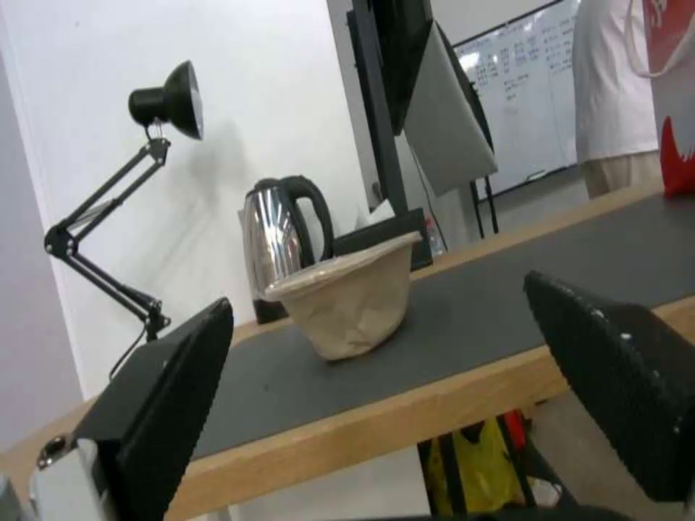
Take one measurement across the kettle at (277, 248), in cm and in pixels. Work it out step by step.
Real size: about 20.0 cm
Edges: (245, 253), (333, 241)
Size in the image = sqrt((333 - 245)^2 + (253 - 241)^2) = 89 px
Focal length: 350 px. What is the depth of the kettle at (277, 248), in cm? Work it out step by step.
Depth = focal length * real size / size in the image = 350 * 20.0 / 89 = 78.7 cm
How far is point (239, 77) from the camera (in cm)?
89.4
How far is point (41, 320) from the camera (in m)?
0.88
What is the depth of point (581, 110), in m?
1.24
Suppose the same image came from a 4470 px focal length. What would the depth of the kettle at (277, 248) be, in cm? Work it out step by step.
Depth = focal length * real size / size in the image = 4470 * 20.0 / 89 = 1004.5 cm
